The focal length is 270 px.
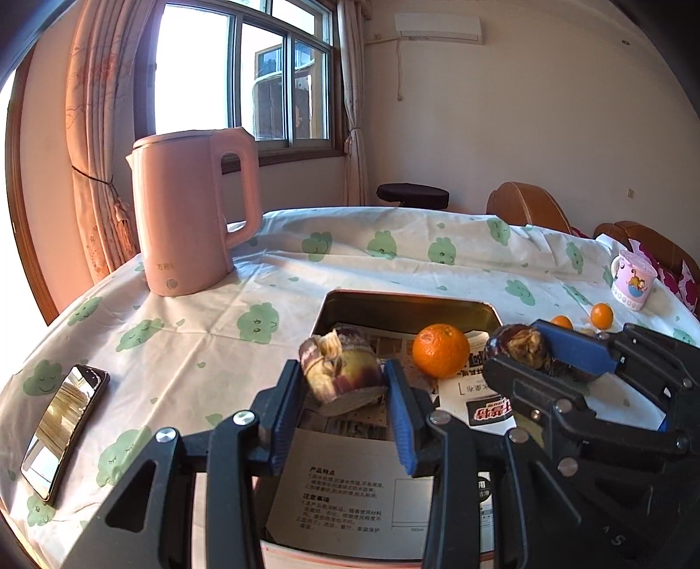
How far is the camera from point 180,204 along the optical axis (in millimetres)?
270

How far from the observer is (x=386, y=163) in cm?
230.1

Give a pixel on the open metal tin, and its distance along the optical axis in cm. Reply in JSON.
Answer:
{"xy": [407, 302], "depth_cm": 22.7}

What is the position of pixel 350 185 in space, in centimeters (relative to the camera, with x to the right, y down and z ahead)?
(6.8, -100.6, 221.6)

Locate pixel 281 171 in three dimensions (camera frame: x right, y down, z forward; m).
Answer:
(-0.368, -0.779, 1.464)

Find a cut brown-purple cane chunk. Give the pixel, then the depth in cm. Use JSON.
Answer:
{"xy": [345, 368], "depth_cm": 9.9}

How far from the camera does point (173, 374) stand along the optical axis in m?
0.197

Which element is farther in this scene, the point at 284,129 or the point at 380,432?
the point at 284,129

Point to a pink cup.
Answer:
[632, 280]

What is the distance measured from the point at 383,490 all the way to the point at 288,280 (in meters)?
0.266

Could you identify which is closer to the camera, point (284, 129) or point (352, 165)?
point (284, 129)

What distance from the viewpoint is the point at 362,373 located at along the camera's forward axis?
0.099 m

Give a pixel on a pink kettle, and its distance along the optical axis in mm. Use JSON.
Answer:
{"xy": [192, 210], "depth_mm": 284}

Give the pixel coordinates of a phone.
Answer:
[65, 425]

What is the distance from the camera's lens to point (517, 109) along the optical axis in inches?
59.89

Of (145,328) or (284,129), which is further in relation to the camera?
(284,129)

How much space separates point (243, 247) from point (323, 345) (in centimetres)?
35.3

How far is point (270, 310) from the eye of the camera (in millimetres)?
281

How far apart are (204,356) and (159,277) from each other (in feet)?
0.536

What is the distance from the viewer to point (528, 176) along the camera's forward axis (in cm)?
179.7

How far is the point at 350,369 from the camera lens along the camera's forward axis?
0.323 feet

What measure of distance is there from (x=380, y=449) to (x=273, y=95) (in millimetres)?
1930
